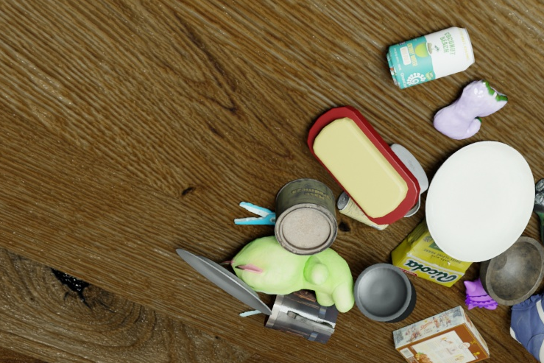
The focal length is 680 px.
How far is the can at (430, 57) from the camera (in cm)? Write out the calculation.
Edge pixels: (389, 69), (471, 44)
True size parallel to the image plane ≈ 10.7 cm
Size in pixels = √((471 − 389)² + (69 − 44)²) = 86 px
Distance from the camera = focal length × true size ÷ size in pixels = 680 × 10.7 ÷ 86 = 84.6 cm
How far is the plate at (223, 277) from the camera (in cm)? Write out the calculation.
Edge pixels: (179, 248), (270, 313)
True size parallel to the image plane ≈ 17.4 cm
Size in pixels = √((270 − 179)² + (313 − 248)²) = 112 px
Distance from the camera = focal length × true size ÷ size in pixels = 680 × 17.4 ÷ 112 = 105.6 cm
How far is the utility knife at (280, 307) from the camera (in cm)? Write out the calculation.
Edge pixels: (240, 313), (325, 313)
True size parallel to the image plane ≈ 15.0 cm
Size in pixels = 325 − 240 = 85 px
Distance from the camera = focal length × true size ÷ size in pixels = 680 × 15.0 ÷ 85 = 120.0 cm
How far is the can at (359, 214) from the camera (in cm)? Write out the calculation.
Edge pixels: (339, 195), (384, 229)
True size parallel to the image plane ≈ 8.5 cm
Size in pixels = √((384 − 339)² + (229 − 195)²) = 56 px
Distance from the camera = focal length × true size ÷ size in pixels = 680 × 8.5 ÷ 56 = 103.2 cm
